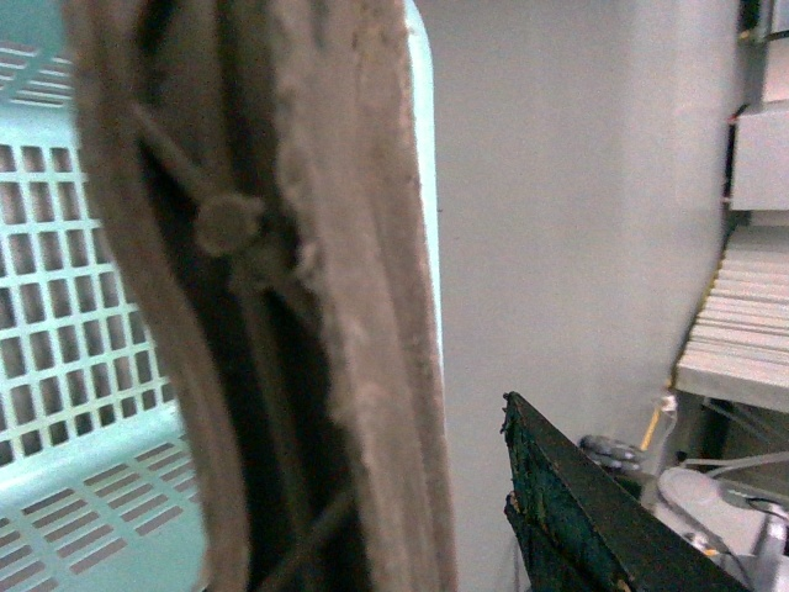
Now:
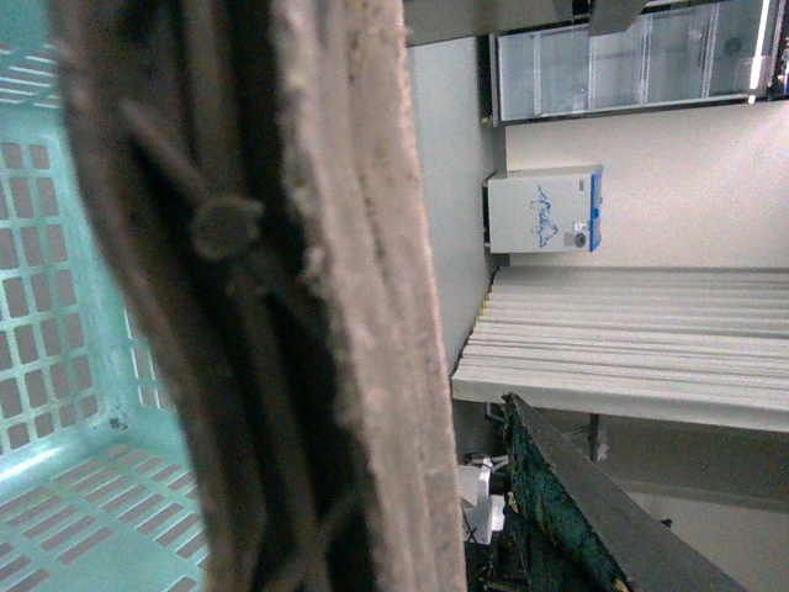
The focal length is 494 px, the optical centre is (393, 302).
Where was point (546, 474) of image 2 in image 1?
on the gripper
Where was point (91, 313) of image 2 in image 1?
hidden
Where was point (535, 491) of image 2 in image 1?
on the gripper
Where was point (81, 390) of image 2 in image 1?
out of view
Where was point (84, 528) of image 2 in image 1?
out of view
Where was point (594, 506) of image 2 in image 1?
on the gripper
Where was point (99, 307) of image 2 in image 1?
hidden
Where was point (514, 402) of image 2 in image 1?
on the gripper
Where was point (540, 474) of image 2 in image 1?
on the gripper
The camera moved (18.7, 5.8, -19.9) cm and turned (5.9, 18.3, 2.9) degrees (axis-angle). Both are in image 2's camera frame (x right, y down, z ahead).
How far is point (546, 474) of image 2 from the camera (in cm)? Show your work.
Match in image 1: it moves with the camera, so can't triangulate
Depth ≈ 7.8 cm
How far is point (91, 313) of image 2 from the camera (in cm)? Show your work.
Match in image 1: hidden, so can't triangulate
Depth ≈ 30.8 cm
